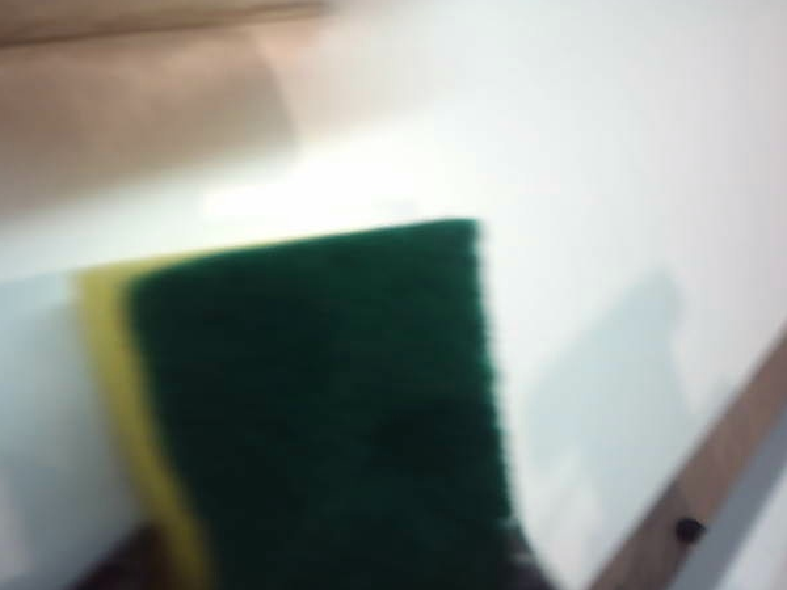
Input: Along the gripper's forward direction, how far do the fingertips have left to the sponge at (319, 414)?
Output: 14 millimeters.
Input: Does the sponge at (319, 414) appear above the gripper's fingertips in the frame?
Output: Yes.
